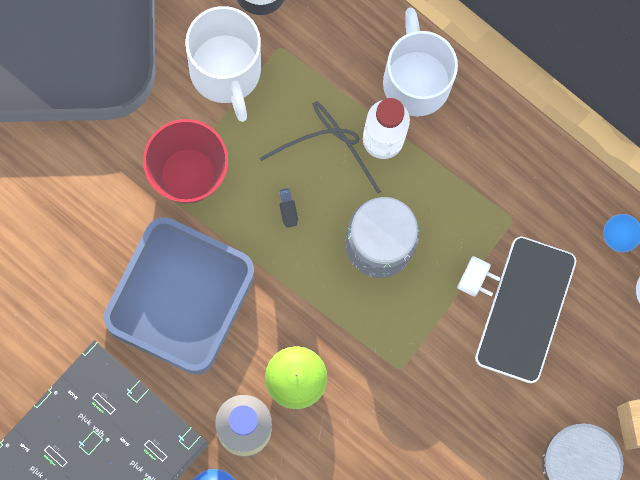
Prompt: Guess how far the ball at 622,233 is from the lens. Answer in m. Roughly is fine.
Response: 2.1 metres

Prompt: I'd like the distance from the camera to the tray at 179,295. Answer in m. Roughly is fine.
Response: 2.1 metres

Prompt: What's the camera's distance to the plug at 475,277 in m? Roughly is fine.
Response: 2.1 metres

